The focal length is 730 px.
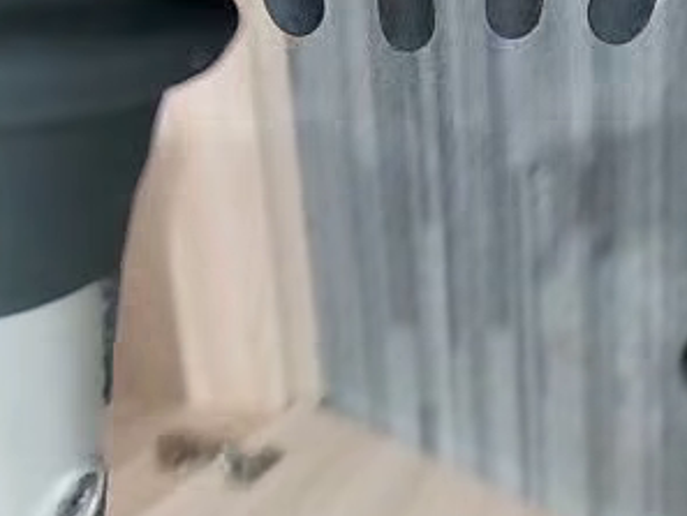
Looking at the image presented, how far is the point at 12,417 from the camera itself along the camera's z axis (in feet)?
0.24

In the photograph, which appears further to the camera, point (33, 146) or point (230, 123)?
point (230, 123)

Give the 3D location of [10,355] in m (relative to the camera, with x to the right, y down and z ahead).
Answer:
(-0.031, 0.009, 0.070)

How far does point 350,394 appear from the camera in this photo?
0.74m

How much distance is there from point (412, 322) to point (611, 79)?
0.28m

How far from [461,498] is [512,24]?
0.53m

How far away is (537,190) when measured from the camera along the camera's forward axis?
62.0 cm

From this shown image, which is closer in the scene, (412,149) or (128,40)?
(128,40)

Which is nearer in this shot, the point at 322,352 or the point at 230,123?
the point at 230,123

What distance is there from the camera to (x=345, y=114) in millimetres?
677

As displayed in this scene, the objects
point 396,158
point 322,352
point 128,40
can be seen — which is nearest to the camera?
point 128,40

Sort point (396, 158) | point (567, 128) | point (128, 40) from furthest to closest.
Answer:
point (396, 158) > point (567, 128) > point (128, 40)

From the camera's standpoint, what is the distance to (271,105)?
0.67m

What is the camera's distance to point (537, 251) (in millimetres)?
631

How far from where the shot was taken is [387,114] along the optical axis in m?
0.66

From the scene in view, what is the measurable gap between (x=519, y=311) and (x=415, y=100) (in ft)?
0.69

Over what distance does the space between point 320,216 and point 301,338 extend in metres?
0.12

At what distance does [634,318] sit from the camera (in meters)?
0.61

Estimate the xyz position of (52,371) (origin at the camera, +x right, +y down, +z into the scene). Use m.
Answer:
(-0.029, 0.011, 0.075)

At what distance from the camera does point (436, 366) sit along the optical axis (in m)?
0.70

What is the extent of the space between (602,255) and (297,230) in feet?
0.92

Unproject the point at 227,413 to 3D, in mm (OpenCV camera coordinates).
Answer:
(-110, 146, 721)

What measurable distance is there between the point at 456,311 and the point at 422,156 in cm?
14.6
